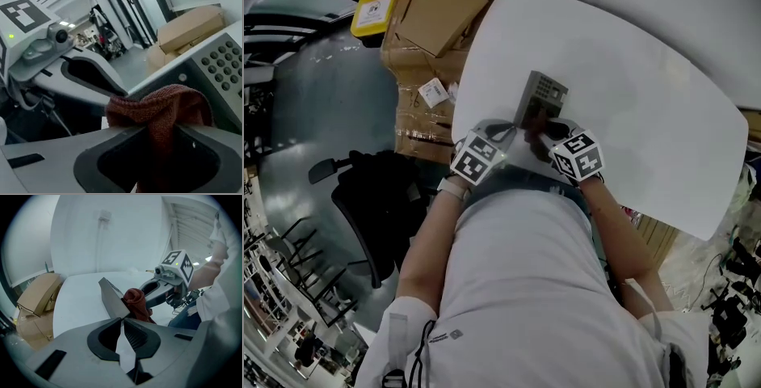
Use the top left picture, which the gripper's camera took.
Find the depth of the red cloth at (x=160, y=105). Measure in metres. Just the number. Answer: 0.095
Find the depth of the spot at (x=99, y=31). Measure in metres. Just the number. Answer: 3.378
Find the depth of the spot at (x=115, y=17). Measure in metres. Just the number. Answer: 3.191
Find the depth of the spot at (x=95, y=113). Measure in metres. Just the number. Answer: 0.155
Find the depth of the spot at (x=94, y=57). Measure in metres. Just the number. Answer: 0.184
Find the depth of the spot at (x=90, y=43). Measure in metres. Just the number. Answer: 3.791
